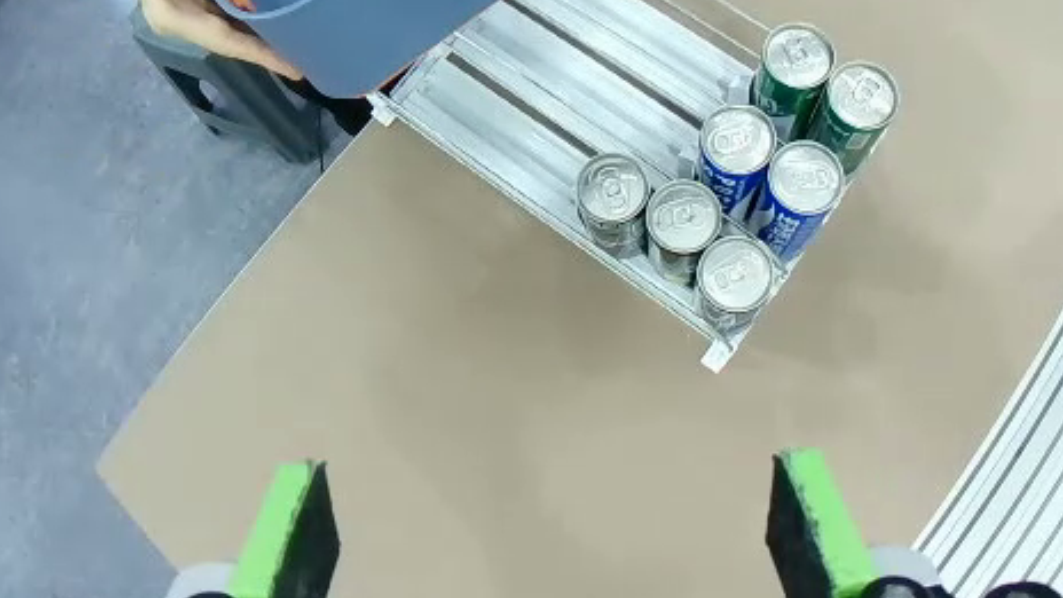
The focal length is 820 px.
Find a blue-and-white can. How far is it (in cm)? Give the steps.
Position in the image: (802, 186)
Endpoints: (767, 177), (823, 217)
Size in pixels = √((823 - 767)² + (217 - 177)²) = 69 px
Real size ≈ 4.6 cm
Distance = focal length × real size / size in pixels = 820 × 4.6 / 69 = 54.7 cm
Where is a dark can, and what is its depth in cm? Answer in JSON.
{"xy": [862, 99], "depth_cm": 54.2}
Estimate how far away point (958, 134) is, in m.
0.67
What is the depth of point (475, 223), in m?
0.70
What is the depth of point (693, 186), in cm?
55.7
